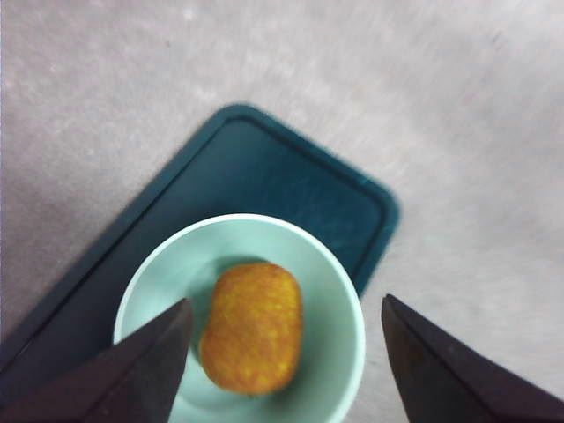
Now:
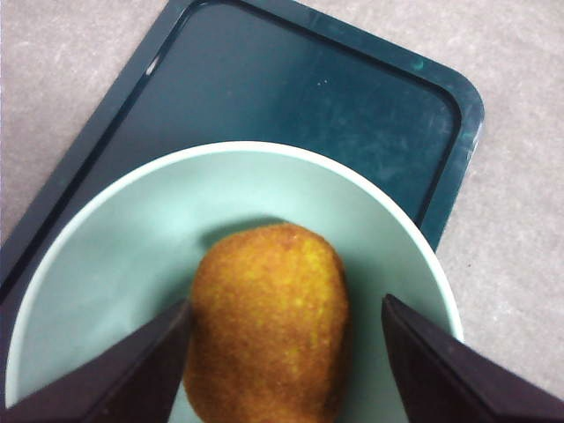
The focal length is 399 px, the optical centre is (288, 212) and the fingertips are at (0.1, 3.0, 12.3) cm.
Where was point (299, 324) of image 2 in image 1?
[278, 319]
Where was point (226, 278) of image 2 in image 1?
[238, 290]
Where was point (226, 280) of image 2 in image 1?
[237, 291]
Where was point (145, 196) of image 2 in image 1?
[190, 241]
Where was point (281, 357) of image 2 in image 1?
[267, 336]
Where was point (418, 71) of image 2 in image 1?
[363, 184]
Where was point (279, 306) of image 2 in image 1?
[267, 308]
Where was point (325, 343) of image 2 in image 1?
[292, 331]
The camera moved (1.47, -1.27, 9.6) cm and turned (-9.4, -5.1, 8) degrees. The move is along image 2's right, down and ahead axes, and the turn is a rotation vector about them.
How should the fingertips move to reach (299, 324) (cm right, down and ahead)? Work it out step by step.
In image 1: (278, 319)
Lens distortion: small
Without the rotation = (278, 319) rotated by (9.4, 5.1, -8) degrees = (323, 249)
Disparity in y = 249 - 324 = -75 px
Pixels from centre = 249 - 212 = 37 px
Depth = (focal length * move down - pixels from centre * move ahead) / disparity = (399 * (-1.27) - 37 * 9.6) / (-75) = (-506.73 - 355.2) / (-75) = -861.93 / (-75) = 11.5 cm
Right of the camera = (x - centre x) * depth / focal length = (299 - 288) * 11.5 / 399 = 0.3 cm
Down from the camera = (y - centre y) * depth / focal length = (324 - 212) * 11.5 / 399 = 3.2 cm
From the fingertips = (right, down, depth) - fingertips = (0.3, 3.2, 11.5) - (0.1, 3.0, 12.3) = (0.2, 0.2, -0.8) cm
Between the fingers? yes
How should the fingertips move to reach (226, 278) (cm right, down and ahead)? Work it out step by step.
In image 1: (238, 290)
Lens distortion: small
Without the rotation = (238, 290) rotated by (9.4, 5.1, -8) degrees = (281, 227)
Disparity in x = 281 - 226 = 55 px
Pixels from centre = 281 - 288 = -7 px
Depth = (focal length * move right - pixels from centre * move ahead) / disparity = (399 * 1.47 - (-7) * 9.6) / 55 = (586.53 - (-67.2)) / 55 = 653.73 / 55 = 11.9 cm
Right of the camera = (x - centre x) * depth / focal length = (226 - 288) * 11.9 / 399 = -1.8 cm
Down from the camera = (y - centre y) * depth / focal length = (278 - 212) * 11.9 / 399 = 2.0 cm
From the fingertips = (right, down, depth) - fingertips = (-1.8, 2.0, 11.9) - (0.1, 3.0, 12.3) = (-1.9, -1.0, -0.4) cm
Between the fingers? maybe
